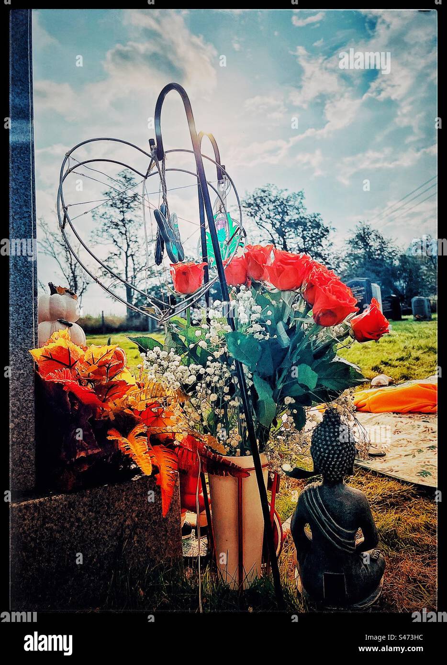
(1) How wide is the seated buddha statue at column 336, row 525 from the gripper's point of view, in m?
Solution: 0.120 m
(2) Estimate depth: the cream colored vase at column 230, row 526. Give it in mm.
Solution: 883 mm
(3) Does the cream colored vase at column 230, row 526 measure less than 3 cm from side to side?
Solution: no
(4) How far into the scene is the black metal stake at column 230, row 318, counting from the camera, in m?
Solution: 0.796 m
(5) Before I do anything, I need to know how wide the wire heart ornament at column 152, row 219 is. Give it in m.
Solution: 0.282 m
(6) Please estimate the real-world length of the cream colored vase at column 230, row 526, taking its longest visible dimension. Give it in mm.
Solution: 201 mm
